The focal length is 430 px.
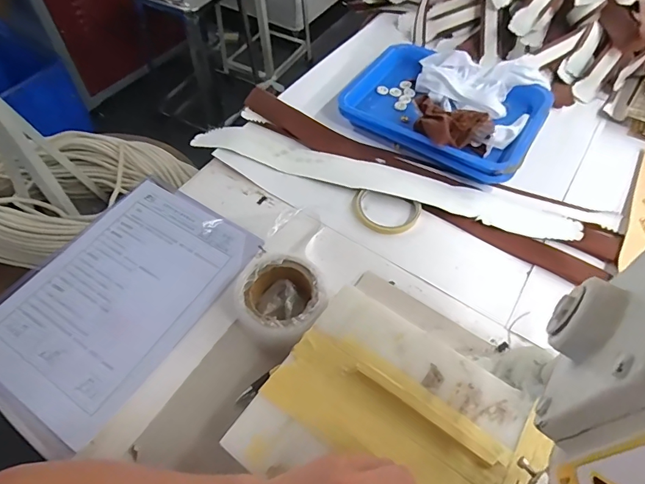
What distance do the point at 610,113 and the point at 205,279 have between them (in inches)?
26.60

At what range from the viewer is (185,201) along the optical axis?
58.8 centimetres

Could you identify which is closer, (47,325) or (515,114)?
(47,325)

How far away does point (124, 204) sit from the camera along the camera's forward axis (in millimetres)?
570

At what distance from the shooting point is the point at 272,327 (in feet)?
1.457

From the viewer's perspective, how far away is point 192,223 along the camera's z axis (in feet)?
1.853

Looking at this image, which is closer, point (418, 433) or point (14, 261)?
point (418, 433)

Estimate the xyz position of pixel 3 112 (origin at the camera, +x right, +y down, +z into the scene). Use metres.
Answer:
(-0.539, -0.218, 0.685)

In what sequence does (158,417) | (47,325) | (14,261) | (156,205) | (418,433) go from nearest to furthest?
1. (418,433)
2. (158,417)
3. (47,325)
4. (156,205)
5. (14,261)

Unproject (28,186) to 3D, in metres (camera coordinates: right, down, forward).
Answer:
(-0.604, -0.114, 0.843)

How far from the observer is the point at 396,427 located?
0.387 meters

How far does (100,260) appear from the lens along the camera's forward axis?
529mm

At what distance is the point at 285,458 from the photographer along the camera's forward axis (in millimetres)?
371

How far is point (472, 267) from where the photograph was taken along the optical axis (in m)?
0.548

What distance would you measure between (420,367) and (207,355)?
0.228 m

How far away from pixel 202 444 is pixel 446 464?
225mm

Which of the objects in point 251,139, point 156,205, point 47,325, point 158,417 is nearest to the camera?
point 158,417

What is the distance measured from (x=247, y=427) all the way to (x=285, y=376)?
0.178 ft

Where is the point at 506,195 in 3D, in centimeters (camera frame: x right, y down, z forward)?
(25.7, -6.5, 60.8)

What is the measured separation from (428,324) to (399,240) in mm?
118

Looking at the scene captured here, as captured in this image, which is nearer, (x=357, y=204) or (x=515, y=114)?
(x=357, y=204)

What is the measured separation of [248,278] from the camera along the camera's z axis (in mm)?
473

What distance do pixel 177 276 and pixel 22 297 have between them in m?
0.182
